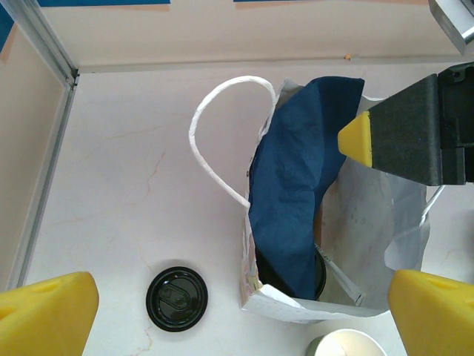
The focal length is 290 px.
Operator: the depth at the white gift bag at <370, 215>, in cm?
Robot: About 31.1 cm
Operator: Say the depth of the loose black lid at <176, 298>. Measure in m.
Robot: About 0.437 m
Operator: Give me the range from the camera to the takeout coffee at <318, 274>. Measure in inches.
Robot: About 13.7 in
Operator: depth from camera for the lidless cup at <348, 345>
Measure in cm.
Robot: About 34.0 cm
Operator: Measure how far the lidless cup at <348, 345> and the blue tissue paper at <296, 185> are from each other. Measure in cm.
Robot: About 20.5 cm
